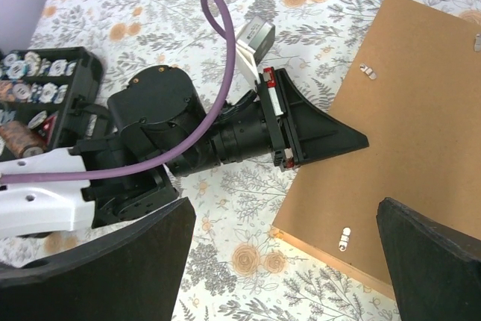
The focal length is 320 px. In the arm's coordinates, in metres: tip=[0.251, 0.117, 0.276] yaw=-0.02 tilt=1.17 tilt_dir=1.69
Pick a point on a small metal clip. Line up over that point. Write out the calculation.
Small metal clip: at (479, 35)
Where the gripper would land: (345, 232)
Offset right in the picture: about 0.166 m
Offset up in the picture: about 0.231 m
Picture right, in the arm's axes = (cos(yaw), sin(yaw)) = (cos(-0.02), sin(-0.02)) = (1.000, -0.020)
Picture up, in the arm's axes = (-sin(yaw), cos(yaw)) = (0.020, 1.000)
Move = offset right * picture right + offset up * picture up = 0.166 * (1.000, -0.020) + 0.231 * (0.020, 1.000) = (0.171, 0.228) m
Target = tip + move = (0.251, 0.117) + (0.171, 0.228) = (0.422, 0.345) m
Length of the move = sqrt(0.171^2 + 0.228^2) = 0.285 m
Lined up before the move (within 0.02 m)? 0.285 >= 0.02, so no
